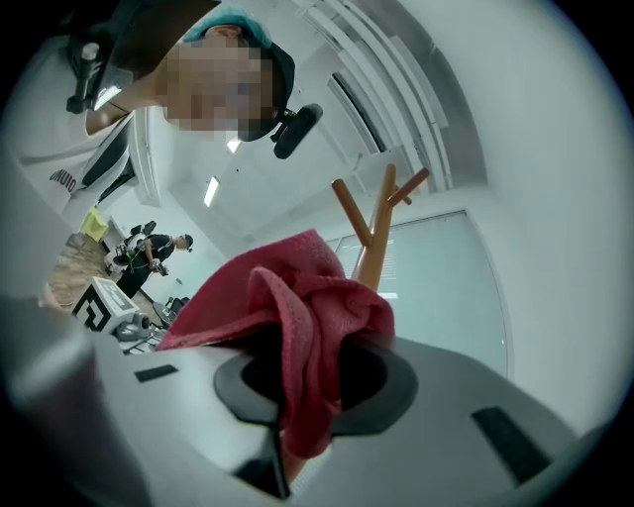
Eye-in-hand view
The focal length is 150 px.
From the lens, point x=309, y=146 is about 1.57 m away.
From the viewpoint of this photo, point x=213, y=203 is 2.91 m away.
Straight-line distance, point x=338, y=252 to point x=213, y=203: 3.25 m.
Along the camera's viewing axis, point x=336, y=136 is 1.40 m out.
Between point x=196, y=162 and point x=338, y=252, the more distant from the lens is point x=196, y=162.
